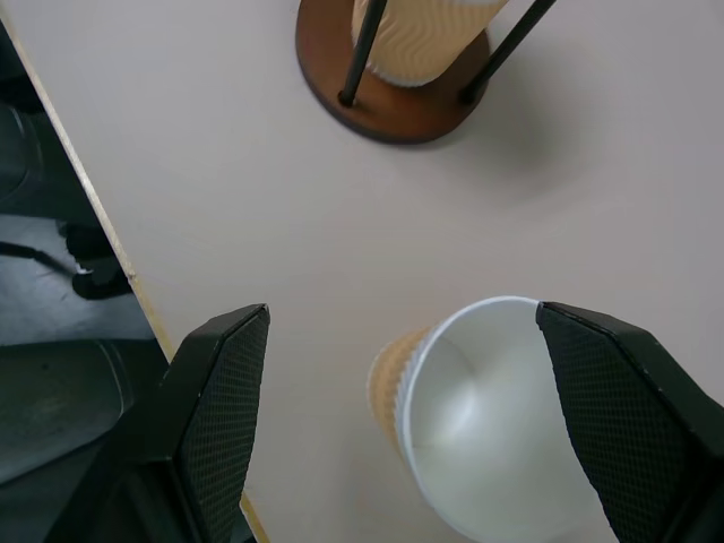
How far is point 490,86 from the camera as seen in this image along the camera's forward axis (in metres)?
0.251

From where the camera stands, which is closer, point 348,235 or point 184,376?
point 184,376

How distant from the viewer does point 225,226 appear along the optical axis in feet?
0.686

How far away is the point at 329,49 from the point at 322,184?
0.232 ft

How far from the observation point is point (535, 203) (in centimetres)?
24.8

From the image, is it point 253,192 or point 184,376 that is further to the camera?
point 253,192

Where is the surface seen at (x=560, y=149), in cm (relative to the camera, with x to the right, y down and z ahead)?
(11.7, -7.1, 25.6)

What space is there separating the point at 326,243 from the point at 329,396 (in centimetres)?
7.2

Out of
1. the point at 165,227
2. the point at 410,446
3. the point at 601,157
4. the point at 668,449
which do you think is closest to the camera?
the point at 668,449

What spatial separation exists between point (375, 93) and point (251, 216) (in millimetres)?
89

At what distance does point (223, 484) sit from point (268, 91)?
0.651ft

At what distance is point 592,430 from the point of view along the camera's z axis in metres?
0.082

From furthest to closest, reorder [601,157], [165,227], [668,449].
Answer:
[601,157] → [165,227] → [668,449]

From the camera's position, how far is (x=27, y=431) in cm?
30.1

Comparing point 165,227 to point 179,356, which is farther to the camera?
point 165,227

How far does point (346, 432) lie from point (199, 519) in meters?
0.150

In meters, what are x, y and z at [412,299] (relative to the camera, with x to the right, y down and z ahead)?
(0.028, 0.013, 0.225)

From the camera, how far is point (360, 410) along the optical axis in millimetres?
209

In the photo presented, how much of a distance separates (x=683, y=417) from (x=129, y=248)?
20.3 cm

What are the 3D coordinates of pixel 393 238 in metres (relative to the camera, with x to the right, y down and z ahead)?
(0.018, -0.018, 0.227)

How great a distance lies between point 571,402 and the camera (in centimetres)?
8.8

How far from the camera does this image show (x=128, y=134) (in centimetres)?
20.5

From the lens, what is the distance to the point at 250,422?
8.6 centimetres
